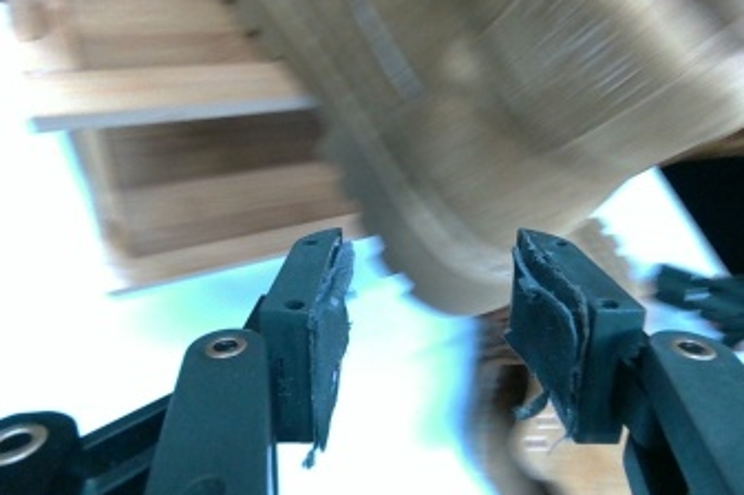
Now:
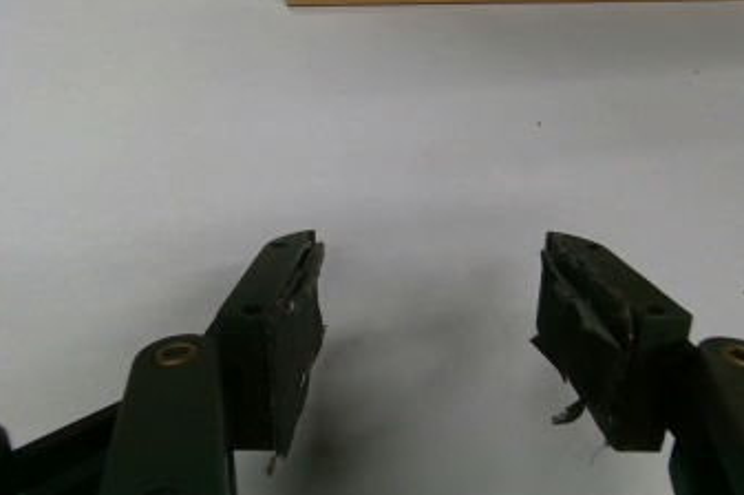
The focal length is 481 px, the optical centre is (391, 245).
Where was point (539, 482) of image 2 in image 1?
out of view
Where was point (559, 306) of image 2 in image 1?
on the gripper
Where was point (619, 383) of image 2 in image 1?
on the gripper
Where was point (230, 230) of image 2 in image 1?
hidden
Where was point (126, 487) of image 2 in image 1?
on the gripper
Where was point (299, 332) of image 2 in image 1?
on the gripper
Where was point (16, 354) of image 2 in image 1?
out of view
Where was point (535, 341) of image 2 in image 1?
on the gripper
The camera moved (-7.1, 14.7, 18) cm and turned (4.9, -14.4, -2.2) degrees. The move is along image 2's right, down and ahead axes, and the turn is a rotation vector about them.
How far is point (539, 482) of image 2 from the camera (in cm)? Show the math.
Match in image 1: out of view, so can't triangulate
Depth ~ 11.3 cm
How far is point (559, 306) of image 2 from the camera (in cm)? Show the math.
Match in image 1: it moves with the camera, so can't triangulate
Depth ~ 9.0 cm
